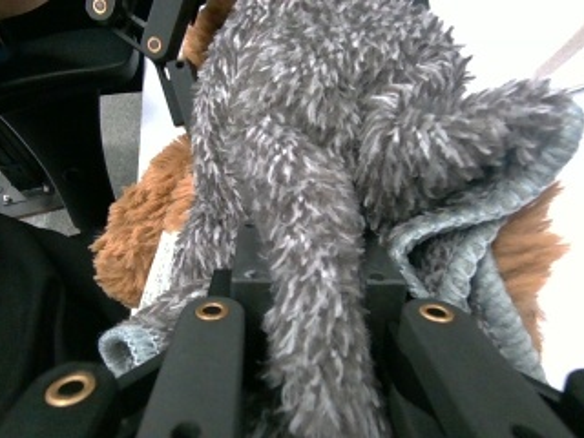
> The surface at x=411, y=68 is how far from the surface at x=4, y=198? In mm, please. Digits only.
1554
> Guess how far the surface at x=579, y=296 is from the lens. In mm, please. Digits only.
206
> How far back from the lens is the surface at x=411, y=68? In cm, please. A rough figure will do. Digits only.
10
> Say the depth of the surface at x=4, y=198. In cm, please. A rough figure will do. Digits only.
128
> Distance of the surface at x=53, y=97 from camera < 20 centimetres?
No.
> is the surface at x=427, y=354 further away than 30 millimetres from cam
Yes.
